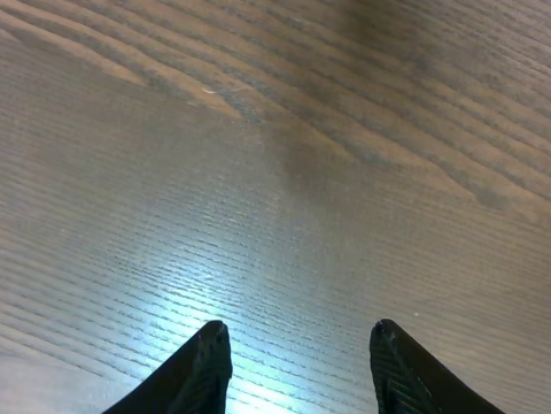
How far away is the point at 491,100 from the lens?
23.2 centimetres

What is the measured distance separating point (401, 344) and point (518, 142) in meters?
0.219

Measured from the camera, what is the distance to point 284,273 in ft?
0.778

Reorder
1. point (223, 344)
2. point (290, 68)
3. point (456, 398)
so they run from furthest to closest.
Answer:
point (290, 68), point (223, 344), point (456, 398)

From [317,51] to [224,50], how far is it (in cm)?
5.7

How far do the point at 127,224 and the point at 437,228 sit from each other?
0.643 feet

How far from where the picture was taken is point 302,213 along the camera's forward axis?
0.235 metres

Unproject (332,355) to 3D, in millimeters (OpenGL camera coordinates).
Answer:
(37, -97, -241)

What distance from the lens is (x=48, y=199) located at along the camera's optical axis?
23.2 cm

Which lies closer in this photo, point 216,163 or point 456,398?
point 456,398

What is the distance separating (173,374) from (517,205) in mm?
248

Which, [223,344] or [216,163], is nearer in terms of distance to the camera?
[223,344]

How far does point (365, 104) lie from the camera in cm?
23.1

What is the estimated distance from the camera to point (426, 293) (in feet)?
0.785

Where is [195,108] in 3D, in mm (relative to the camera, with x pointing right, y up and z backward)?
(-48, 60, -230)

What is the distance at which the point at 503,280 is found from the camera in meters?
0.239

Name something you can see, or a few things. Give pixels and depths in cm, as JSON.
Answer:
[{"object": "wooden table", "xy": [276, 171], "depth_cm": 23.3}]

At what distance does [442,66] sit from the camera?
230 mm
